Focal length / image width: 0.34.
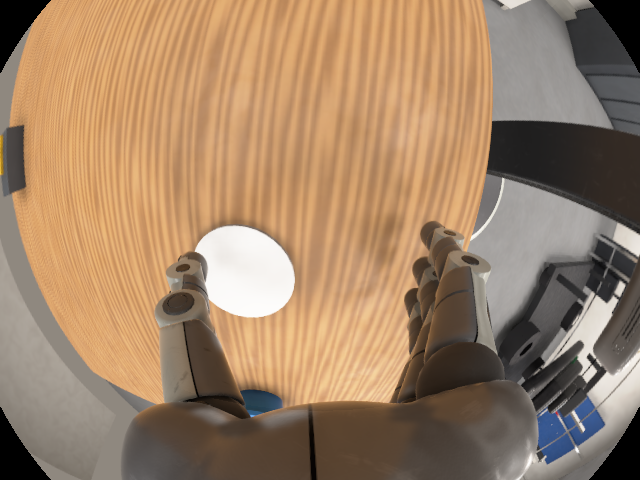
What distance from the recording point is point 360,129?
157 mm

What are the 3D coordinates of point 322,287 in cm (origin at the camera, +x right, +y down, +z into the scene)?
(0.2, 4.8, 21.4)

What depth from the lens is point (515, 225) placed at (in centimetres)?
102.4

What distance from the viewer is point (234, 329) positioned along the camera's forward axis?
235mm

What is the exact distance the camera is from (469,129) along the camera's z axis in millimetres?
155

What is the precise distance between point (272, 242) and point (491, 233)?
1.378 metres

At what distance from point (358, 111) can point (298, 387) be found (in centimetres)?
37.5

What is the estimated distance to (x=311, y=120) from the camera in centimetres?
15.3

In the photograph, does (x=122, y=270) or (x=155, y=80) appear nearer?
(x=155, y=80)

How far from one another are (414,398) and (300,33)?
0.784 feet

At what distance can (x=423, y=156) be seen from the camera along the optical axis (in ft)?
0.547

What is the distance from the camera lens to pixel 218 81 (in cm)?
13.3

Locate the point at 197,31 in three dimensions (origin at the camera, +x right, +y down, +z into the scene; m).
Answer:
(-0.111, -0.188, 0.108)

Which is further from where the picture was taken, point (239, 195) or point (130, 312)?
point (130, 312)

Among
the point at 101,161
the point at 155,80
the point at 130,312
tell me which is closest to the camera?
the point at 155,80

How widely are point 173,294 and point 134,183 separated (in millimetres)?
158

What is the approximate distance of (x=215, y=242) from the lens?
18.2 centimetres

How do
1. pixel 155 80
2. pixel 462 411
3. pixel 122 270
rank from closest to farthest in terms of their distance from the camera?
pixel 462 411 < pixel 155 80 < pixel 122 270

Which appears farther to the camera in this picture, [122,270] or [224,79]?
[122,270]

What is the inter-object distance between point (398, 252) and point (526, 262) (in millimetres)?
1831

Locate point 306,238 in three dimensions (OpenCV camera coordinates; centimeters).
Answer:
(-1.2, -0.1, 19.2)

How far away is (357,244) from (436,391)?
0.164m

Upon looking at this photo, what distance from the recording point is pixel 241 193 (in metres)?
0.173
